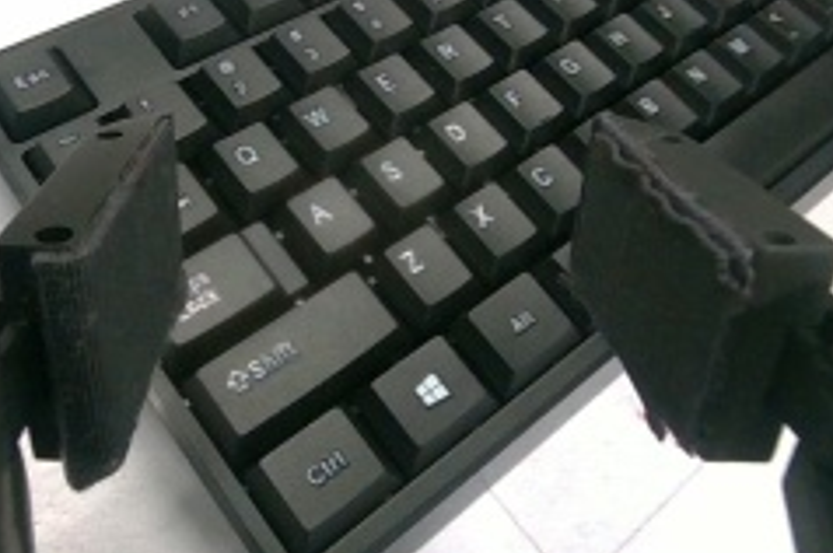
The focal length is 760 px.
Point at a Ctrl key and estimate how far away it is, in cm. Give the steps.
Location: (320, 481)
Edges: (270, 522), (370, 445)
Span in pixels = √((370 − 270)² + (522 − 445)²) = 126 px
True span ≈ 2.1 cm
Distance = focal length × true span / span in pixels = 760 × 2.1 / 126 = 12.7 cm
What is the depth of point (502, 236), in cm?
15.4
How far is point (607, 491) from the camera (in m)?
0.15
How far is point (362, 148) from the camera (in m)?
0.16
